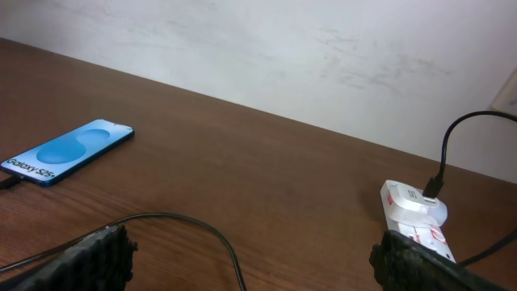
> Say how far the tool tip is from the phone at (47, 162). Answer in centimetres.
35.9
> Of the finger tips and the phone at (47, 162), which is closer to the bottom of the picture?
the finger tips
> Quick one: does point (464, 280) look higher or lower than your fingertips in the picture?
lower
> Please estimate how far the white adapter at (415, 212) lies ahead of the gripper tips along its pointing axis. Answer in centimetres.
19.3
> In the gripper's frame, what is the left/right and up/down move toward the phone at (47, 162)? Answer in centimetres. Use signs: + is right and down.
[-27.0, 8.8]
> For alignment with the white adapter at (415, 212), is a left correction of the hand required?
no
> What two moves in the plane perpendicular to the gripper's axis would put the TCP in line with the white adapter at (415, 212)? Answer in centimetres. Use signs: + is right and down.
[20.0, 14.4]
